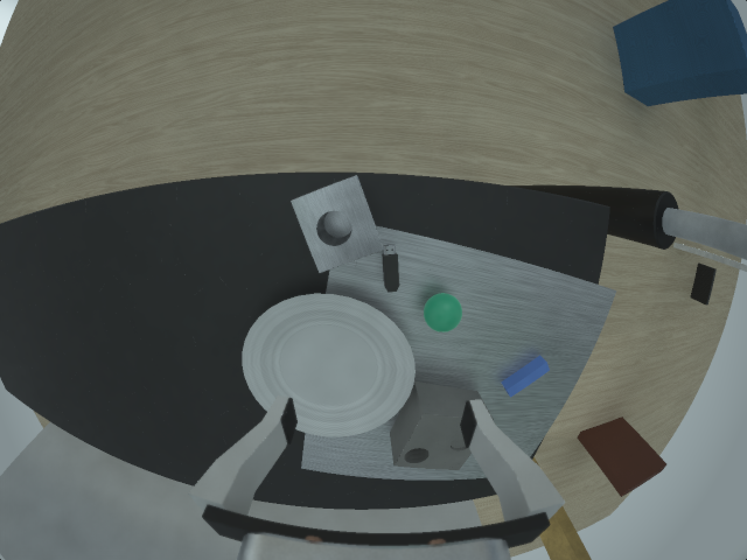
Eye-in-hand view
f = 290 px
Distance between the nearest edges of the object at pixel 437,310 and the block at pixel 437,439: 3in
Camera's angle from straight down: 17°
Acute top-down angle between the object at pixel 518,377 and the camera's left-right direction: 33°
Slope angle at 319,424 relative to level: 24°
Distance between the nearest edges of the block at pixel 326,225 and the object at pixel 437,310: 3in
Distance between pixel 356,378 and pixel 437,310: 5in
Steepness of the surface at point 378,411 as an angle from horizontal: 24°
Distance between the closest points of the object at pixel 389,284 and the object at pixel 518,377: 8in
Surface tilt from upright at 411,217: 90°
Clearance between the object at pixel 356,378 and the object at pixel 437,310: 1in
